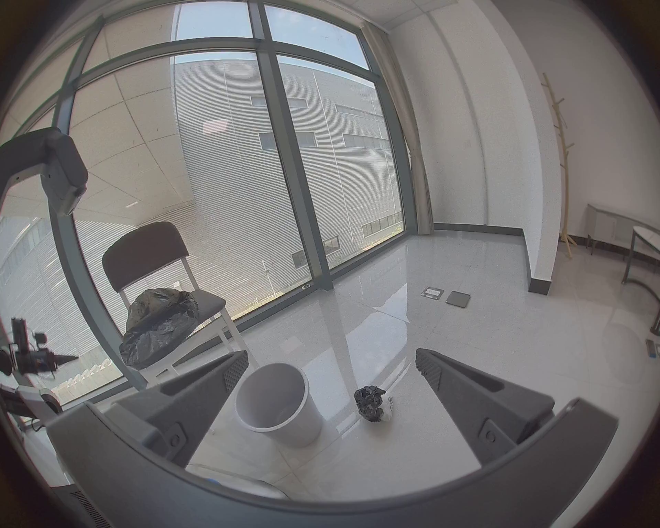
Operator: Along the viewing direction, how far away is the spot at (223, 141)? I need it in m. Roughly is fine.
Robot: 0.87 m.
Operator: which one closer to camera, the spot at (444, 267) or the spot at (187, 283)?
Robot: The spot at (187, 283).
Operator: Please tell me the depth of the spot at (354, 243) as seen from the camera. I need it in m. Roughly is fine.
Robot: 1.67 m.
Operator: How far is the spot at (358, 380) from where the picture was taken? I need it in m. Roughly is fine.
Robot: 0.61 m.
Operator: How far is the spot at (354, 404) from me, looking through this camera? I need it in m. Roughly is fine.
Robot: 0.52 m.
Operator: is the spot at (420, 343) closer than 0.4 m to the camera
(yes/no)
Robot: No.
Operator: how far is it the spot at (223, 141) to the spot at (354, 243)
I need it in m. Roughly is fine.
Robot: 1.34 m.
